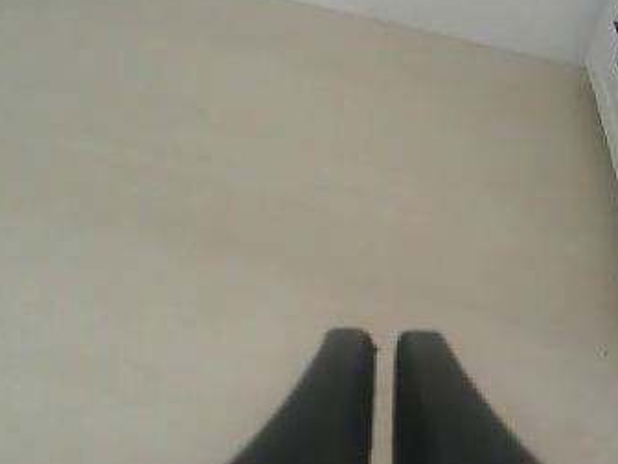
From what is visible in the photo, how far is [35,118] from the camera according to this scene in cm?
48.3

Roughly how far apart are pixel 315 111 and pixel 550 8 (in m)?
0.208

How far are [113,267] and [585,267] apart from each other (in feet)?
0.750

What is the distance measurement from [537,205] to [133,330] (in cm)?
23.4

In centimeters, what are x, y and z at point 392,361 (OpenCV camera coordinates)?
(1.0, 1.5, 10.8)

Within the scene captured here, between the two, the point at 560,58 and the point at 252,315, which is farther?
the point at 560,58

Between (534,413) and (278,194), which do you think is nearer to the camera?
(534,413)

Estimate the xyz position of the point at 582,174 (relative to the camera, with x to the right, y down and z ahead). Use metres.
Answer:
(0.162, -0.034, 0.524)

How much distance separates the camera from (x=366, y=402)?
0.095 metres

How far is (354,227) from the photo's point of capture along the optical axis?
448 mm

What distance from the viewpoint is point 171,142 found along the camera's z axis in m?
0.485

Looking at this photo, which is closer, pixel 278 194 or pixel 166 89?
pixel 278 194

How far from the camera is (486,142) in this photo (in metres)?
0.536

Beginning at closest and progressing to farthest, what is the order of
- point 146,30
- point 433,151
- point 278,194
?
point 278,194
point 433,151
point 146,30

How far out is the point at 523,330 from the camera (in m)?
0.405

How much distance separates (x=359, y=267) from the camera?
424 mm

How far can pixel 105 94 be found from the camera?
1.686 feet

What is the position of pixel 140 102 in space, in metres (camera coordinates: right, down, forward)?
(-0.093, -0.072, 0.513)

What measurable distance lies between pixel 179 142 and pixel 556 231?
0.206 metres

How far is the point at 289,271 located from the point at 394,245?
0.192 feet

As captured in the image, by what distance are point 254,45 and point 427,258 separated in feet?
0.743

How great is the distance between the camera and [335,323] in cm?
39.2

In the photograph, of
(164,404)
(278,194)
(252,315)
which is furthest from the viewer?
(278,194)
